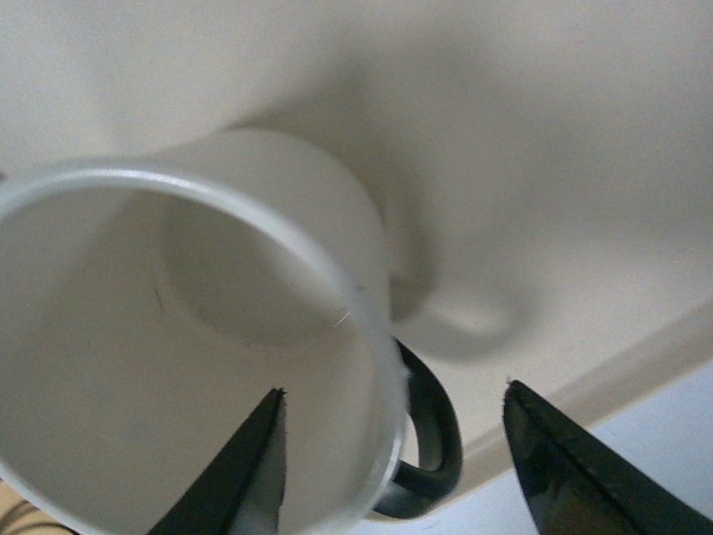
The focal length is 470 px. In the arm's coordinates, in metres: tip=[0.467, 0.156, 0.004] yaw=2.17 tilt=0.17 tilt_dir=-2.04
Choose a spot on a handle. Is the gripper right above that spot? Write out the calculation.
Handle: pixel (432, 441)
Going straight down, the gripper lands at: (372, 394)
Gap right in the picture ≈ 0.016 m
Gap up in the picture ≈ -0.024 m
Picture right, in the arm's axes = (cos(yaw), sin(yaw)) = (cos(2.17), sin(2.17)) = (-0.564, 0.826)
Picture up, in the arm's axes = (-sin(yaw), cos(yaw)) = (-0.826, -0.564)
Move = gap right * picture right + gap up * picture up = 0.016 * (-0.564, 0.826) + (-0.024) * (-0.826, -0.564) = (0.011, 0.027) m
Target = tip + move = (0.467, 0.156) + (0.011, 0.027) = (0.478, 0.183) m
Distance to move = sqrt(0.011^2 + 0.027^2) = 0.029 m
Lined up (within 0.02 m)? 0.029 >= 0.02, so no
